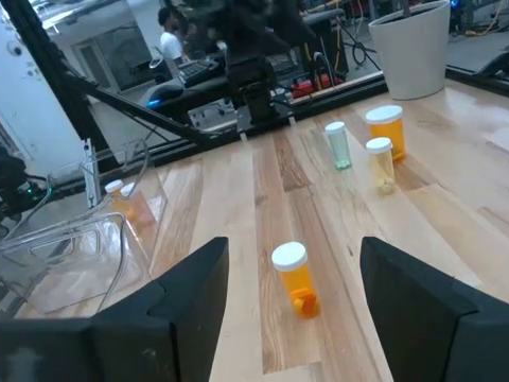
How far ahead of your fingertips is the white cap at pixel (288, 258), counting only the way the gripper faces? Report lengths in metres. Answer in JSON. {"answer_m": 0.146}
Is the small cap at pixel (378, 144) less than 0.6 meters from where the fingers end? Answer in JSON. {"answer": true}
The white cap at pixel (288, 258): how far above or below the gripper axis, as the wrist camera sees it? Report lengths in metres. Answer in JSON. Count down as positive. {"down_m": 0.092}
